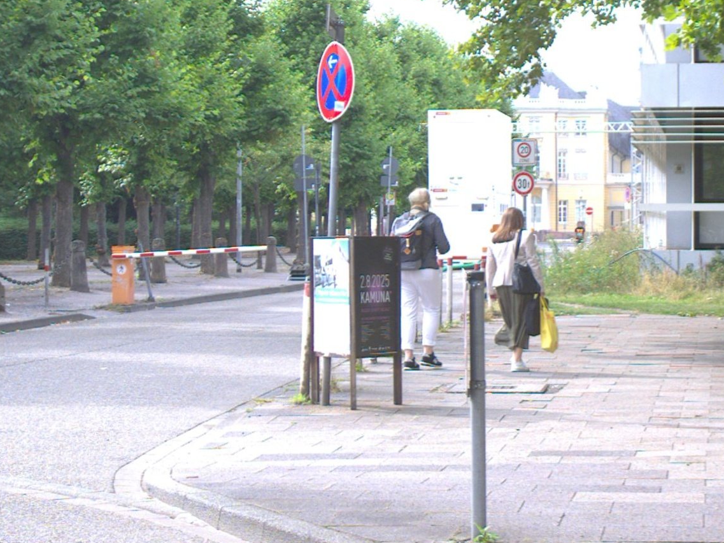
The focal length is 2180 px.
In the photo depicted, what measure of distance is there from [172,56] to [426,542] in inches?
1442

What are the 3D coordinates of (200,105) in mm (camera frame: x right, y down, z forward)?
(-3554, -3615, 47851)

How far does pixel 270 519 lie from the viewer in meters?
9.88

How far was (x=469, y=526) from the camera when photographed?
9.54 meters

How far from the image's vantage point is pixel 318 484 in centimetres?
1148

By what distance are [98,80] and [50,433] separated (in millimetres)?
27421

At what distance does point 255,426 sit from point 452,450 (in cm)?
235

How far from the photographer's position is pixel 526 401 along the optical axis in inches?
665

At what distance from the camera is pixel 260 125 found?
58.1m

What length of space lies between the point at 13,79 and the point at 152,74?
325 inches

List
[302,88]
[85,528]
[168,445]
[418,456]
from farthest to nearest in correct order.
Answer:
[302,88]
[168,445]
[418,456]
[85,528]

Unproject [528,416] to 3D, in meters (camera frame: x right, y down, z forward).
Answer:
(1.18, 1.02, 15.51)

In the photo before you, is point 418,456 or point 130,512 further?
point 418,456

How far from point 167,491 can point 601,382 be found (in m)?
8.65

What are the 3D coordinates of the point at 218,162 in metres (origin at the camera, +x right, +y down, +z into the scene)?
(-3.95, -2.98, 60.15)

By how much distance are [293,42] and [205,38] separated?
20256 mm

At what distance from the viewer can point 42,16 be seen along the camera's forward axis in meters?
38.6

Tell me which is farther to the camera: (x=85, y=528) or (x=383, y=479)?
(x=383, y=479)

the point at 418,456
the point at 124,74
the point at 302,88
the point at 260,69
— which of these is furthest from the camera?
the point at 302,88

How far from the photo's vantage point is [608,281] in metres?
43.2

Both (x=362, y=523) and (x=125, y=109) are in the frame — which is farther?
(x=125, y=109)

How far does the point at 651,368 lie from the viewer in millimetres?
21076

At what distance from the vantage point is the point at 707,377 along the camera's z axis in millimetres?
19826
